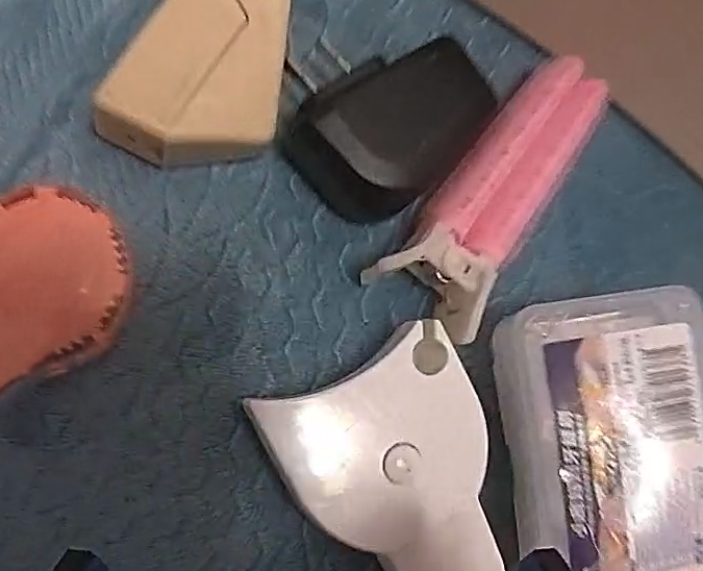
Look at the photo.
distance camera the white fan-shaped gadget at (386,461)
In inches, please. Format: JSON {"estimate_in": 6.0}
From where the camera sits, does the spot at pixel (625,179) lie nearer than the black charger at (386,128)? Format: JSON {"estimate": false}
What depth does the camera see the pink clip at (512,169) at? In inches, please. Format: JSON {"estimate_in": 7.0}
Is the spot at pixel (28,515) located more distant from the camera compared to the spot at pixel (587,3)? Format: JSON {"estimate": false}
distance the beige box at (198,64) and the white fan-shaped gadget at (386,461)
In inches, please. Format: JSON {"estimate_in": 4.4}
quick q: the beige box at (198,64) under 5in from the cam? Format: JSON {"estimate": false}
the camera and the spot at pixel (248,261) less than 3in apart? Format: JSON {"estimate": false}
